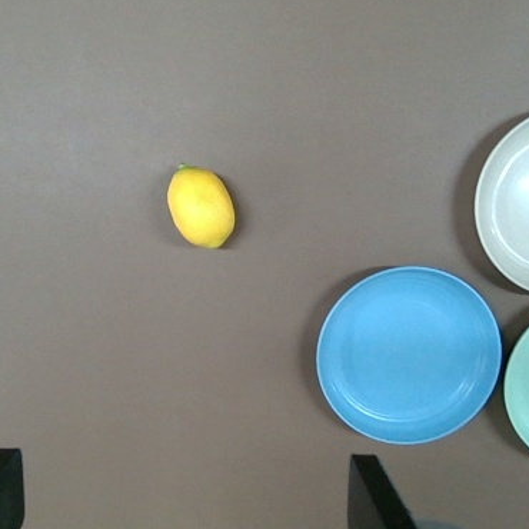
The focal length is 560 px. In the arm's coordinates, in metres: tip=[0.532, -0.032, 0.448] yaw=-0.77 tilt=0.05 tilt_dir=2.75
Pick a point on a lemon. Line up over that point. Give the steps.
Lemon: at (200, 208)
Going straight down, the gripper lands at: (231, 284)
Gap right in the image ≈ -0.026 m
Gap up in the image ≈ 0.085 m
Image right, in the arm's axes = (cos(yaw), sin(yaw)) = (cos(-0.77), sin(-0.77)) = (0.718, -0.696)
Image up, in the arm's axes = (-sin(yaw), cos(yaw)) = (0.696, 0.718)
Move = gap right × image right + gap up × image up = -0.026 × (0.718, -0.696) + 0.085 × (0.696, 0.718) = (0.040, 0.079) m
Goal = tip + move = (0.532, -0.032) + (0.040, 0.079) = (0.572, 0.047) m
Length of the move = √(0.040² + 0.079²) = 0.089 m
Lined up to begin with (within 0.02 m)? 0.089 ≥ 0.02, so no
